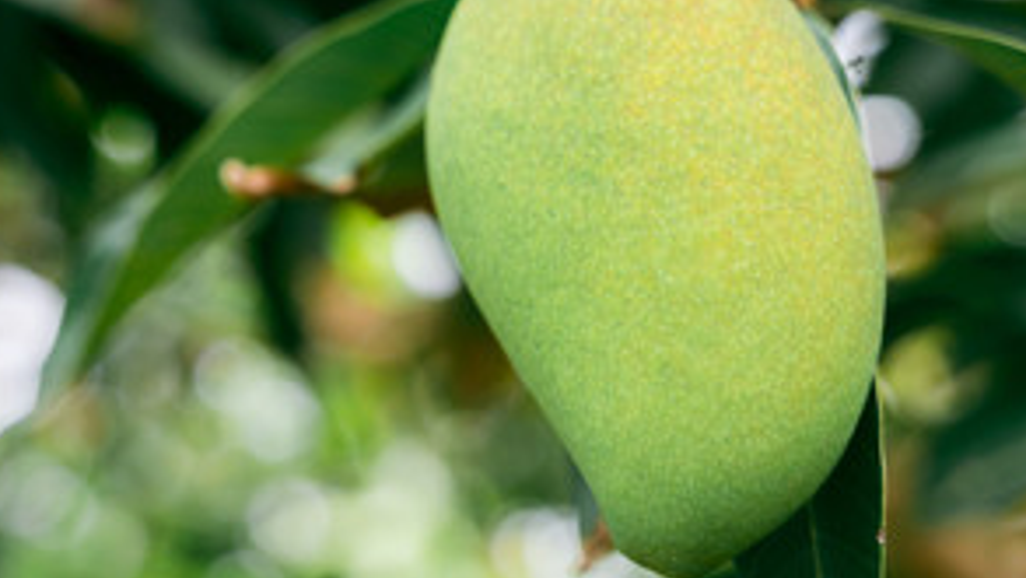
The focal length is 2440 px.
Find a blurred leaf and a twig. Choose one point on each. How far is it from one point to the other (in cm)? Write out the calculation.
Blurred leaf: pixel (253, 138), depth ≈ 49.3 cm
Twig: pixel (274, 183), depth ≈ 46.9 cm
Gap in the image plane ≈ 1.1 cm
Depth gap = 49.3 - 46.9 = 2.4 cm
Distance = √(gap in the image plane² + depth gap²) = √(1.1² + 2.4²) = 2.6 cm
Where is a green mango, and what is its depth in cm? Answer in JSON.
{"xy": [660, 225], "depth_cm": 37.1}
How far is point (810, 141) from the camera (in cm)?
38.1
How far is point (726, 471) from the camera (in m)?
0.369
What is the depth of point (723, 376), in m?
0.369
